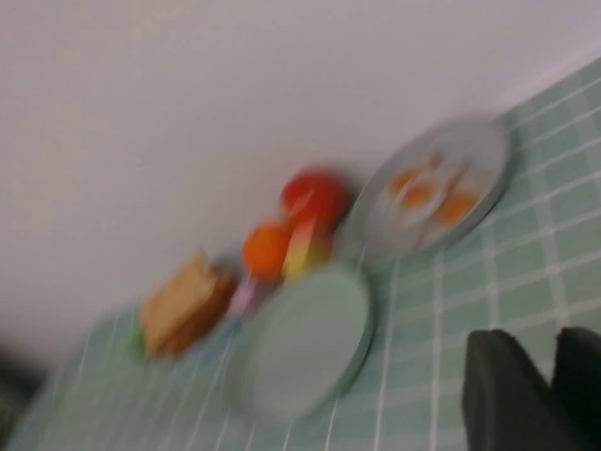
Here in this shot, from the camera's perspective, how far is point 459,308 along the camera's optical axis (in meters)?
0.445

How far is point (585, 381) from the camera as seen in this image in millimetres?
95

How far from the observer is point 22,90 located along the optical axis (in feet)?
2.174

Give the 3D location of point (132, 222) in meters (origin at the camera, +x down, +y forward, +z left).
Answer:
(-0.005, 0.801, 0.236)

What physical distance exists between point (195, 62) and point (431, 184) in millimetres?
276

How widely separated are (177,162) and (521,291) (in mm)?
448

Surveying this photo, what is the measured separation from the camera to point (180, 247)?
2.713 feet

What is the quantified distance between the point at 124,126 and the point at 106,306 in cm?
40.1

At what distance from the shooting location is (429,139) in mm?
611

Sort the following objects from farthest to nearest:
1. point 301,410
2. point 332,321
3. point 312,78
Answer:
point 312,78 > point 332,321 > point 301,410

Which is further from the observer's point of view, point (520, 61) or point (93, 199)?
point (93, 199)

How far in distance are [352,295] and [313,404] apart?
0.111 meters

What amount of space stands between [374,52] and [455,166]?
0.451 feet

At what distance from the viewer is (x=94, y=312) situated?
38.49 inches

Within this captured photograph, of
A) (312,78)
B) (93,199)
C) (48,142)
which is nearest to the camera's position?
(312,78)

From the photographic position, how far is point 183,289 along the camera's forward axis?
70.7 centimetres

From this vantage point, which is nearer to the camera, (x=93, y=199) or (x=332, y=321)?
(x=332, y=321)

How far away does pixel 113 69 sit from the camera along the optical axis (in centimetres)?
62.4

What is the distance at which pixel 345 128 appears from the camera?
2.071 feet

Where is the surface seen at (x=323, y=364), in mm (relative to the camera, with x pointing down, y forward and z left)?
(126, 514, -21)

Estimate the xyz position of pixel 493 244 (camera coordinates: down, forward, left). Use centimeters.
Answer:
(1.6, 46.5, -15.8)

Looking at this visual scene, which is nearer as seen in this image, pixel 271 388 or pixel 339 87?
pixel 271 388

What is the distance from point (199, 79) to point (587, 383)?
0.573 metres
